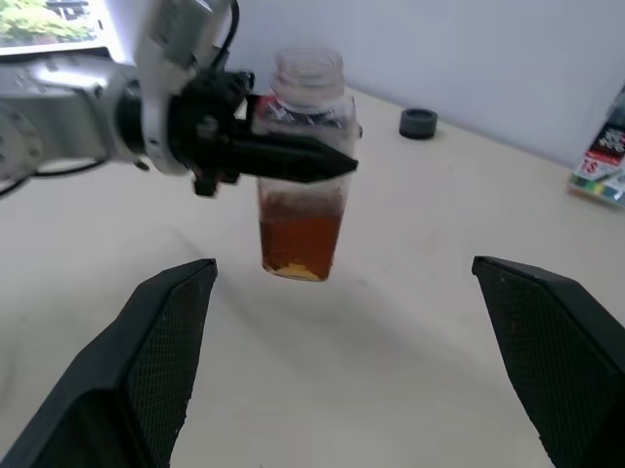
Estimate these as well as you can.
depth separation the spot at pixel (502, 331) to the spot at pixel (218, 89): 132 mm
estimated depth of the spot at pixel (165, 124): 221 mm
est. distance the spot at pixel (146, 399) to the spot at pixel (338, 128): 180 mm
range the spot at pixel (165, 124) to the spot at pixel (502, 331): 204 mm
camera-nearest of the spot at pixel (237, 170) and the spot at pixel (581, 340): the spot at pixel (581, 340)
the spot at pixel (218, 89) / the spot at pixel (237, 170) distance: 48 mm
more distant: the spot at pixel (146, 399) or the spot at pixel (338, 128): the spot at pixel (338, 128)
